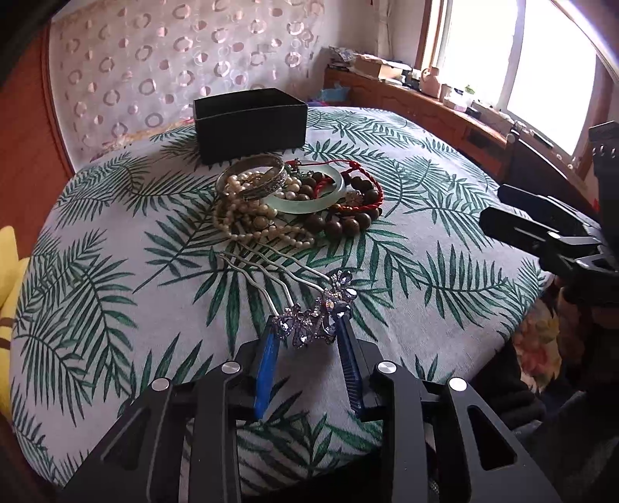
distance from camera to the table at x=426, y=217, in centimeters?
20.8
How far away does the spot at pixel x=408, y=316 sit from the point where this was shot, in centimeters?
14.2
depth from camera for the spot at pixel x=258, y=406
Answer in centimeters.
6.6
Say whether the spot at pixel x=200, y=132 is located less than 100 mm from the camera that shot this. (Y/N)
N.
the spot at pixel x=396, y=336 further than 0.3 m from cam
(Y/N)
N.
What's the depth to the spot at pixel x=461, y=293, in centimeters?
15.6
